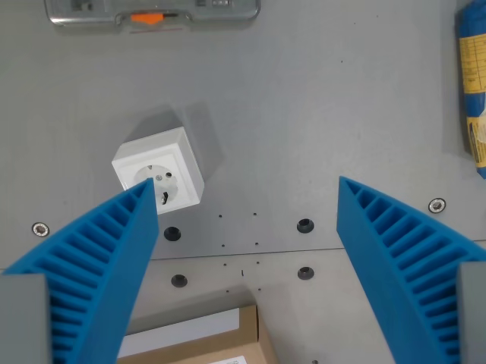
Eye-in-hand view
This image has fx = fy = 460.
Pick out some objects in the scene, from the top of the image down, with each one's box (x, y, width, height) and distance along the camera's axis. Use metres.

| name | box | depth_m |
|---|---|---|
| white power socket | [112, 127, 92, 88] | 0.395 |
| cardboard box | [117, 306, 161, 58] | 0.480 |

